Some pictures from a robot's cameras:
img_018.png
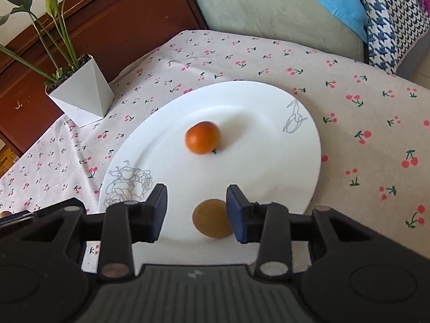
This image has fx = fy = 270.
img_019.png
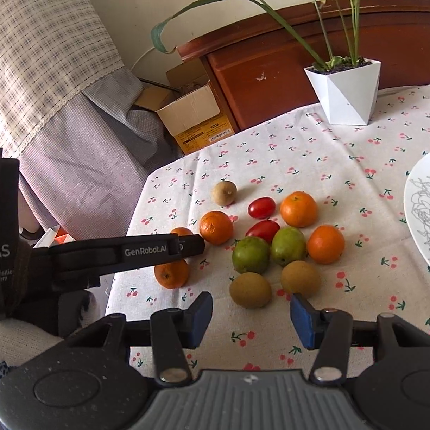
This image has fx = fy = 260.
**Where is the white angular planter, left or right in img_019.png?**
right

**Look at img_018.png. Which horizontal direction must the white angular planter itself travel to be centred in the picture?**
right

